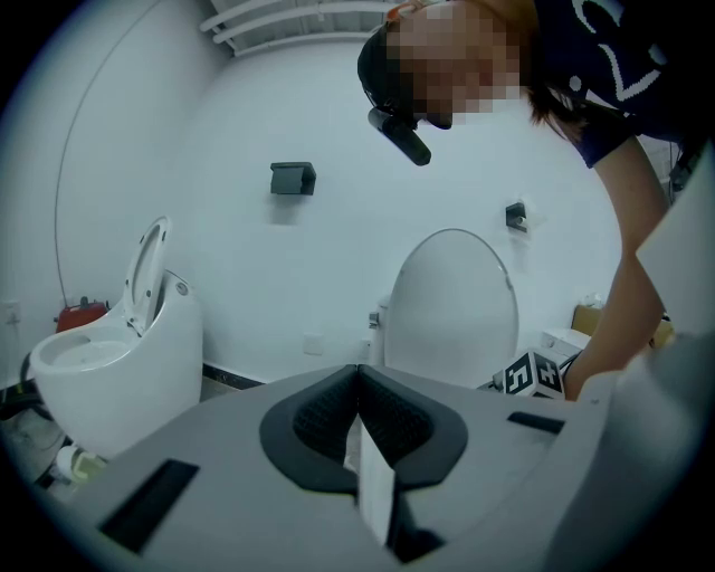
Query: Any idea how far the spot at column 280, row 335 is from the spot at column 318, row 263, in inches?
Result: 15.2 inches
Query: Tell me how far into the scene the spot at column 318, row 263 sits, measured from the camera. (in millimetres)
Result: 718 millimetres
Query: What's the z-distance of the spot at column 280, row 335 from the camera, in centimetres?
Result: 73.3 centimetres
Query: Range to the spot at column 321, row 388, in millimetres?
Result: 78 millimetres
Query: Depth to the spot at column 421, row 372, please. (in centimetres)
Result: 35.4 centimetres
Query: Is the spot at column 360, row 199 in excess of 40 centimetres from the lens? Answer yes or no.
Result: yes
